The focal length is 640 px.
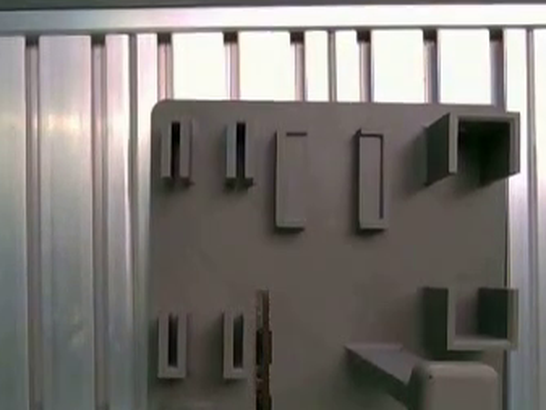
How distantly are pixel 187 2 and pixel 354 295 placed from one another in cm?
20.0

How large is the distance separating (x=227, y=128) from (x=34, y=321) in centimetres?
15.9

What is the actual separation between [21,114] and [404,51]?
0.230 m

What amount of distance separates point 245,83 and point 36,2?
0.439 ft

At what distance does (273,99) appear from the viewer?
0.389 metres

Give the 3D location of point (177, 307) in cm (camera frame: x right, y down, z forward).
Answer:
(-5.5, 5.9, 36.5)

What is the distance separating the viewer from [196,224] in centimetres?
37.1

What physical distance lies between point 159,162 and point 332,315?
13.1cm

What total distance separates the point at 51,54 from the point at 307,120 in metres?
0.157

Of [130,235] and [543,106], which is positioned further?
[543,106]

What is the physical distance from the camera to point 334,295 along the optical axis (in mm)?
373

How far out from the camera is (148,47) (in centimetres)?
38.9

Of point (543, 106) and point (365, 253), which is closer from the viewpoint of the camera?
point (365, 253)

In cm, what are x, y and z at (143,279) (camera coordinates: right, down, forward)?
(-7.6, 4.4, 37.1)

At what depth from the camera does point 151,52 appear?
0.389m

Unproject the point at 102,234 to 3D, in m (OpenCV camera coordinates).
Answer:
(-0.100, 0.017, 0.373)

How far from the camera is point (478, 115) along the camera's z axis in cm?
35.1

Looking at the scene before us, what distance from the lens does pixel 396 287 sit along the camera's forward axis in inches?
14.79

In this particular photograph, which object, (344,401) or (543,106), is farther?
(543,106)

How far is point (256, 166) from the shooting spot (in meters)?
0.376

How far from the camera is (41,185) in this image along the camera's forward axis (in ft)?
1.227
